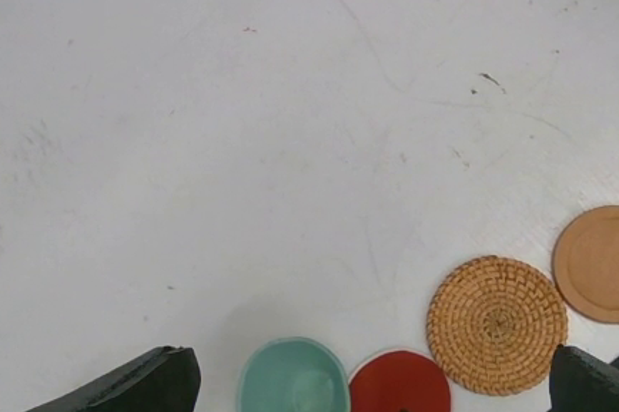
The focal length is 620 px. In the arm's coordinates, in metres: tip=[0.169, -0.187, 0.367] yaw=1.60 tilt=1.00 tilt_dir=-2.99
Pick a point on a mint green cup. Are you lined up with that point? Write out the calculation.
Mint green cup: at (293, 397)
Spot straight below the gripper: (453, 356)
Error right in the image ~ -0.130 m
Error up in the image ~ -0.034 m
Image right, in the arm's axes = (cos(yaw), sin(yaw)) = (cos(1.60), sin(1.60)) = (-0.029, 1.000)
Image up, in the arm's axes = (-sin(yaw), cos(yaw)) = (-1.000, -0.029)
Move = error right * image right + error up * image up = -0.130 * (-0.029, 1.000) + (-0.034) * (-1.000, -0.029) = (0.038, -0.129) m
New position = tip + move = (0.169, -0.187) + (0.038, -0.129) = (0.207, -0.316) m
Distance to move = sqrt(0.038**2 + (-0.129)**2) = 0.134 m
Lined up (within 0.02 m)? 0.134 >= 0.02, so no
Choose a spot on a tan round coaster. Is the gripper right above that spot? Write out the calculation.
Tan round coaster: at (498, 315)
Spot straight below the gripper: (453, 356)
Error right in the image ~ 0.035 m
Error up in the image ~ 0.031 m
Image right, in the arm's axes = (cos(yaw), sin(yaw)) = (cos(1.60), sin(1.60)) = (-0.029, 1.000)
Image up, in the arm's axes = (-sin(yaw), cos(yaw)) = (-1.000, -0.029)
Move = error right * image right + error up * image up = 0.035 * (-0.029, 1.000) + 0.031 * (-1.000, -0.029) = (-0.032, 0.034) m
New position = tip + move = (0.169, -0.187) + (-0.032, 0.034) = (0.137, -0.153) m
Distance to move = sqrt((-0.032)**2 + 0.034**2) = 0.047 m
Lined up (within 0.02 m)? 0.047 >= 0.02, so no
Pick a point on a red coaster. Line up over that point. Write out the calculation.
Red coaster: at (398, 384)
Spot straight below the gripper: (453, 356)
Error right in the image ~ -0.044 m
Error up in the image ~ -0.023 m
Image right, in the arm's axes = (cos(yaw), sin(yaw)) = (cos(1.60), sin(1.60)) = (-0.029, 1.000)
Image up, in the arm's axes = (-sin(yaw), cos(yaw)) = (-1.000, -0.029)
Move = error right * image right + error up * image up = -0.044 * (-0.029, 1.000) + (-0.023) * (-1.000, -0.029) = (0.024, -0.043) m
New position = tip + move = (0.169, -0.187) + (0.024, -0.043) = (0.193, -0.230) m
Distance to move = sqrt(0.024**2 + (-0.043)**2) = 0.049 m
Already lined up (within 0.02 m)? 0.049 >= 0.02, so no
